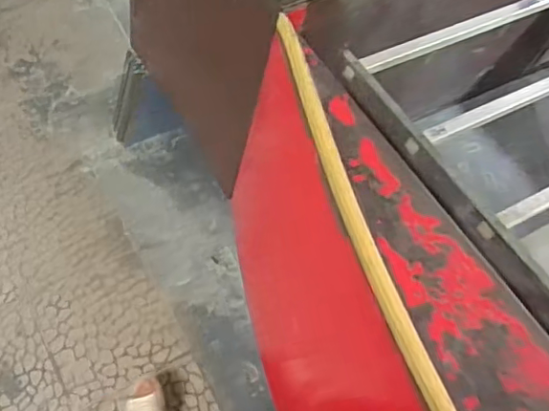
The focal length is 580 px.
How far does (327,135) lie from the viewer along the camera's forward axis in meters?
0.594

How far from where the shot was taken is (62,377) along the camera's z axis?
1319 millimetres

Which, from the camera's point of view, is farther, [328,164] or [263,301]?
[263,301]

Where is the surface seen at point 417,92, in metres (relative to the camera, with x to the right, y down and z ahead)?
(0.282, -0.235, 1.221)

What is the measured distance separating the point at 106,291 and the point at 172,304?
0.575ft

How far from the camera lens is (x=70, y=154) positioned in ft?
5.262

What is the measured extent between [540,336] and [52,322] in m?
1.152

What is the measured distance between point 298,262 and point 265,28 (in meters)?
0.349

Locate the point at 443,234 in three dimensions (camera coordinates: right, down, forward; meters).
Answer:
(0.150, 0.025, 0.563)

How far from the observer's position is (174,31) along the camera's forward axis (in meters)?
0.991

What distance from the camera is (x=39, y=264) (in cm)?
144.3

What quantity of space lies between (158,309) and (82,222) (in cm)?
32.9

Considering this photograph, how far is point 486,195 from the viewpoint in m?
1.215

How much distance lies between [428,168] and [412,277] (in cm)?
14.2

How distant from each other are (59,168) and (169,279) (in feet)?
1.500

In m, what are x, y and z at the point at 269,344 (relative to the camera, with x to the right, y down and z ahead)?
(-0.015, 0.215, 0.925)

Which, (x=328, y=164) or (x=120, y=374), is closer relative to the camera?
(x=328, y=164)

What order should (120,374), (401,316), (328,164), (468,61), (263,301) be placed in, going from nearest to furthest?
(401,316) → (328,164) → (263,301) → (468,61) → (120,374)

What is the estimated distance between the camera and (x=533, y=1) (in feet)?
2.668

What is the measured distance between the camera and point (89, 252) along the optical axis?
1.495 m

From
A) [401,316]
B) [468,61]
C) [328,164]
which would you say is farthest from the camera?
[468,61]

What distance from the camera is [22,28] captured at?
185.3 cm
